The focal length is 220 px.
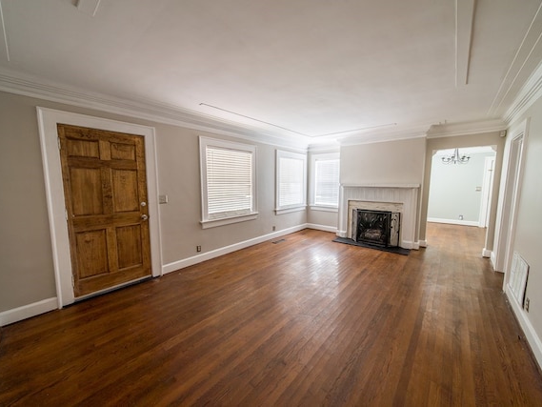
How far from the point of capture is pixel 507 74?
87.3 inches

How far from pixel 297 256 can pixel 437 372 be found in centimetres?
266

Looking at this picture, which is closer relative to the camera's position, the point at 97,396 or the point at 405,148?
the point at 97,396

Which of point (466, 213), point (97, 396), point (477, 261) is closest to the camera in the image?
point (97, 396)

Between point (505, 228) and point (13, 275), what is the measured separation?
6.52 m

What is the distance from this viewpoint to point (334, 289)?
2952 millimetres

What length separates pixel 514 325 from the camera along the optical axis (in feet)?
7.29

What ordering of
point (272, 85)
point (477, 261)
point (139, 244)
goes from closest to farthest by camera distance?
point (272, 85), point (139, 244), point (477, 261)

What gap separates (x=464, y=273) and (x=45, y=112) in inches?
235

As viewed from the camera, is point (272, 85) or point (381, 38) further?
point (272, 85)

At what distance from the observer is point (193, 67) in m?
2.07

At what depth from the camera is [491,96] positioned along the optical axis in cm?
279

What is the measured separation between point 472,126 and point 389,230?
2437 millimetres

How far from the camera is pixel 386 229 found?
4.87 meters

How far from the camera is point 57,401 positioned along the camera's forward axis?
4.72 ft

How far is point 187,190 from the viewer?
11.9ft

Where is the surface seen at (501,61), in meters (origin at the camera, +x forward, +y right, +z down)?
(1.98, 2.08, -1.28)

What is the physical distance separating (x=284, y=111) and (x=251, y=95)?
760 millimetres

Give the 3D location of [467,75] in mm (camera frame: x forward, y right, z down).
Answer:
(2229, 1995, -1299)

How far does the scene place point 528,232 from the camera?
2290 mm

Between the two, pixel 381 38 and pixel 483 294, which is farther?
pixel 483 294

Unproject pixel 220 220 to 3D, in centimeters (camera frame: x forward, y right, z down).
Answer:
(415, -97, 33)

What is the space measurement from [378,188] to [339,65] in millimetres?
3573
